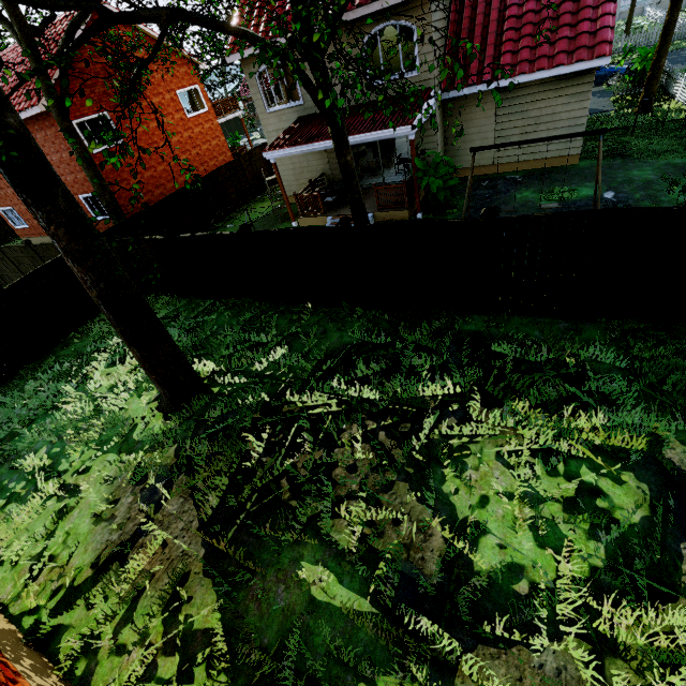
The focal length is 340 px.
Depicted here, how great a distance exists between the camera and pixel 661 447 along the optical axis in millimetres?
5000

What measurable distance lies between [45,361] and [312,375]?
9.97 m

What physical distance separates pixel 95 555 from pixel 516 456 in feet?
23.9

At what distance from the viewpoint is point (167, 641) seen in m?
4.71

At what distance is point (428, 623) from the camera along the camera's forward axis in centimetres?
416

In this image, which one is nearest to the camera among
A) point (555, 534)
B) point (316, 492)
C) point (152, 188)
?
point (555, 534)

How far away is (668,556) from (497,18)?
53.8 feet

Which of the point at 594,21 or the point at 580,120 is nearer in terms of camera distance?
the point at 594,21

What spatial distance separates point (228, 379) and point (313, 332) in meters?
2.46

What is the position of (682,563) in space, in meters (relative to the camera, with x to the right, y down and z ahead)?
(4.04, 2.62, 4.08)

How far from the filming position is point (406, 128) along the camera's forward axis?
35.7 ft

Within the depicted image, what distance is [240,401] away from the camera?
7723 millimetres

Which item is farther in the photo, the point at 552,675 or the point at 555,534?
the point at 555,534

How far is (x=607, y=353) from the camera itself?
646 cm

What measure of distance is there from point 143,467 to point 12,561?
251 cm

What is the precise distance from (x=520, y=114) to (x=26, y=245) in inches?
823

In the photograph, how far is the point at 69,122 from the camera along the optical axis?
13914mm

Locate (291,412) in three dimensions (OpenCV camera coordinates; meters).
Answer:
(-1.11, 1.47, 7.31)

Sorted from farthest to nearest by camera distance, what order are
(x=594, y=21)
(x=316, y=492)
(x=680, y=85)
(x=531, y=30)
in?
(x=680, y=85)
(x=531, y=30)
(x=594, y=21)
(x=316, y=492)

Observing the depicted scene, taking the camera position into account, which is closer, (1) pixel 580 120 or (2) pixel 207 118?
(1) pixel 580 120

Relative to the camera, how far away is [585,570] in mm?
4215

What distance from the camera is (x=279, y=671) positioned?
13.8 feet

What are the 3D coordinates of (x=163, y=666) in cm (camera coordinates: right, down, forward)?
(-237, 426, 452)
